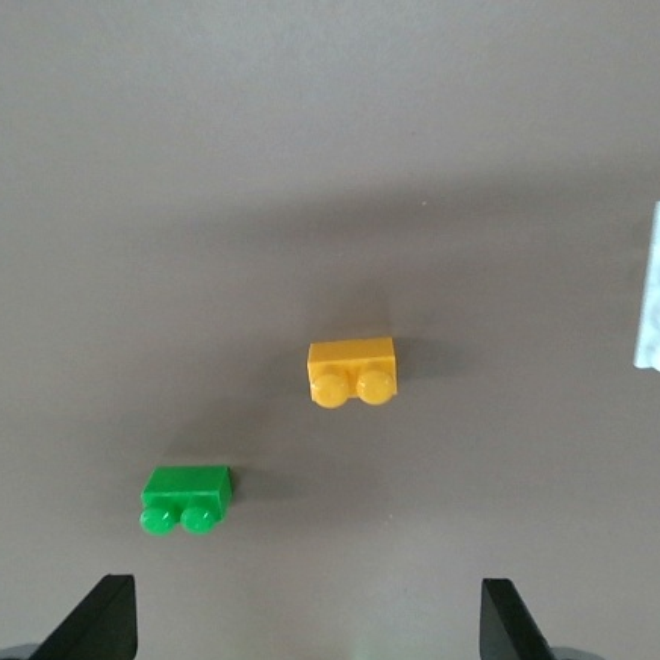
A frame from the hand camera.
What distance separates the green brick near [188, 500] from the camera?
Around 465 millimeters.
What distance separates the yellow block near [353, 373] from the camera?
Around 414 millimeters.
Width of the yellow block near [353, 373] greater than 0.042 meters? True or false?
True
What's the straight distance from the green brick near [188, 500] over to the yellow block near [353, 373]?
Somewhere around 173 millimeters.
